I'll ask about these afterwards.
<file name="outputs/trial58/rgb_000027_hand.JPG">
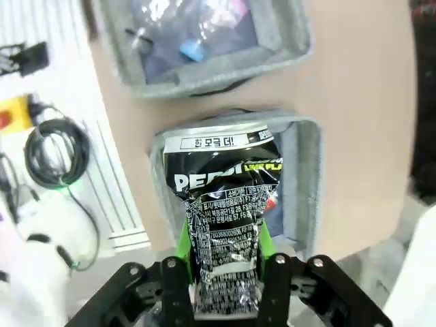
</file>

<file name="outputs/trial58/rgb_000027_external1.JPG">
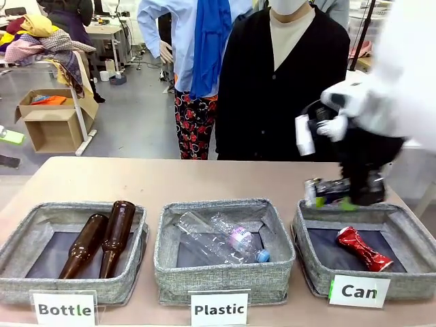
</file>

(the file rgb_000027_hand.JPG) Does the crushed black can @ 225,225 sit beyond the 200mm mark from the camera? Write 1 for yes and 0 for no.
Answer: 0
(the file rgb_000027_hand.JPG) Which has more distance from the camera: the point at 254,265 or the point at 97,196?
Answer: The point at 97,196.
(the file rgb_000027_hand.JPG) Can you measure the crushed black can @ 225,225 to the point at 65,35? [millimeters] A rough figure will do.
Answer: 500mm.
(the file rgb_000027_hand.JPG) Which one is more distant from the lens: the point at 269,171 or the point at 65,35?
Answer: The point at 65,35.
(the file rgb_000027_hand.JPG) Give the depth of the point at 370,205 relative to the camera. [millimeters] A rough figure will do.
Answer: 475mm.
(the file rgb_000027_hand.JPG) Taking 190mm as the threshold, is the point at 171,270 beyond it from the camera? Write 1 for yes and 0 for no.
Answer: 0
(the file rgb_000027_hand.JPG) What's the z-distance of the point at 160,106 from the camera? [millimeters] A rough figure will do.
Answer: 338mm.
